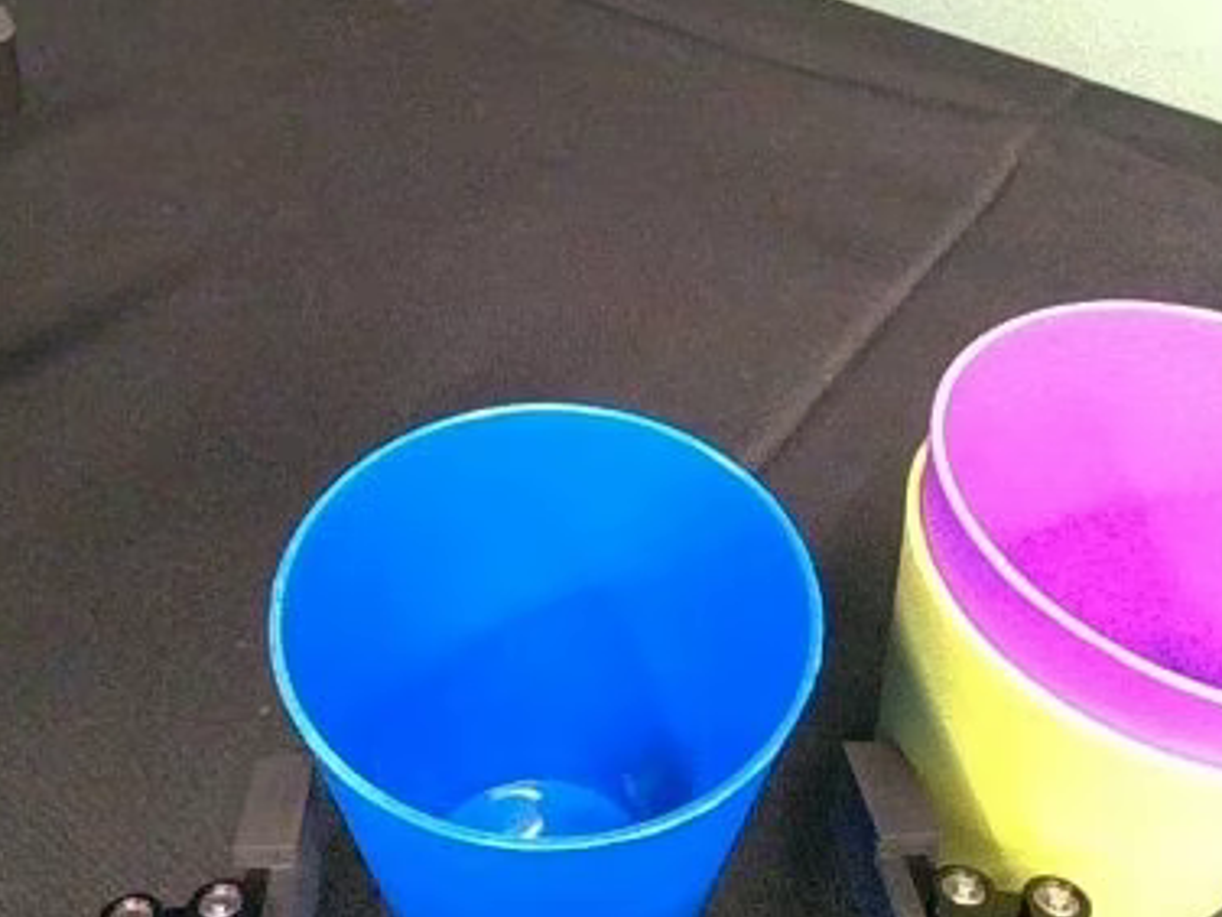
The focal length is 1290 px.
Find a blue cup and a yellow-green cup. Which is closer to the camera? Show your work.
Blue cup: pixel (547, 655), depth ~ 19.9 cm
Yellow-green cup: pixel (1038, 798), depth ~ 14.4 cm
Depths: 14.4 < 19.9
Closer to the camera: yellow-green cup
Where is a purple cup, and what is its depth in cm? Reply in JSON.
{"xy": [1217, 521], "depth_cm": 17.4}
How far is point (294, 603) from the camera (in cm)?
15.2
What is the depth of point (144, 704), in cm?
23.4
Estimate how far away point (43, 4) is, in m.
0.438
